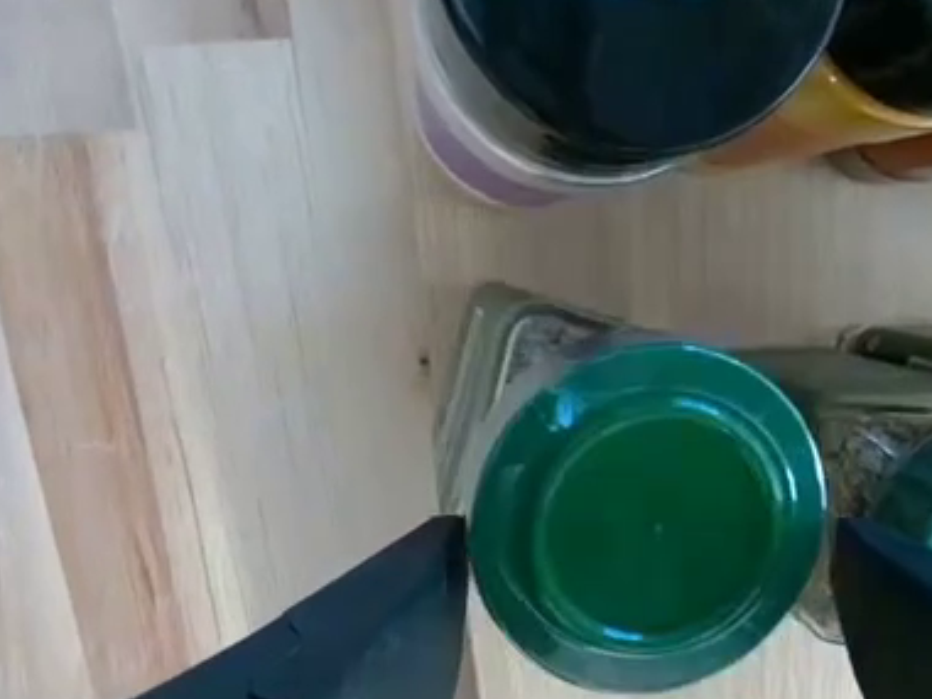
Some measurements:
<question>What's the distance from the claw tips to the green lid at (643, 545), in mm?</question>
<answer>12</answer>
